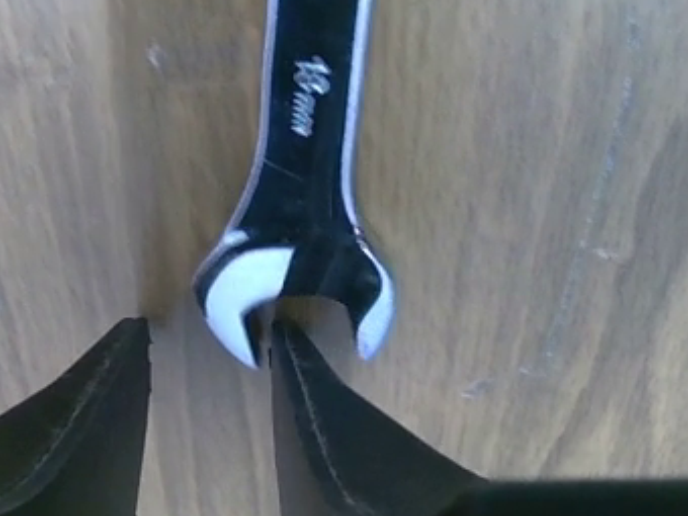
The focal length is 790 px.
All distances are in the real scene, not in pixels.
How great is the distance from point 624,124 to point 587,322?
39 mm

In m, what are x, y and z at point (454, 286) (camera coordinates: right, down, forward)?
(0.019, 0.005, 0.142)

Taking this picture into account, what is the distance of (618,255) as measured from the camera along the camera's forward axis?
0.14 meters

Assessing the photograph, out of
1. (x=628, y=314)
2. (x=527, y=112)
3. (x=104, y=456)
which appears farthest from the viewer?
(x=628, y=314)

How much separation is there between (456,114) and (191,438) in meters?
0.09

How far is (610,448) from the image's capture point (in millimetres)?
166

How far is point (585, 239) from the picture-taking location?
13.5cm

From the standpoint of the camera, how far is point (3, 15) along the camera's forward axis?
0.11 m

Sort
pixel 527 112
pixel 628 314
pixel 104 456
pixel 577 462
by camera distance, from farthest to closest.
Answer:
pixel 577 462 > pixel 628 314 > pixel 527 112 > pixel 104 456

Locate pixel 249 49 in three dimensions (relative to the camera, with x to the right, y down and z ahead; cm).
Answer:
(-1.4, -3.1, 11.5)

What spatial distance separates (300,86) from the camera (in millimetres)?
114

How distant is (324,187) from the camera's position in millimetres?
124

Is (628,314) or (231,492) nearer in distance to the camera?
(628,314)

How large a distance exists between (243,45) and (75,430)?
0.06 meters

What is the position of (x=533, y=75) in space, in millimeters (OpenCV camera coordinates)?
(27, -26, 117)

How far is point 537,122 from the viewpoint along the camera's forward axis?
122mm

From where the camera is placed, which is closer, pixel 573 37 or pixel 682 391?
pixel 573 37

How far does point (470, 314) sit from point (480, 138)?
3.6cm

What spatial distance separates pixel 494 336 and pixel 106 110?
7.9 cm

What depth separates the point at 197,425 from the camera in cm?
16.8

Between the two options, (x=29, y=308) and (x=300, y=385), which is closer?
(x=300, y=385)

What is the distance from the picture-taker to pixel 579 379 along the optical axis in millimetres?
154
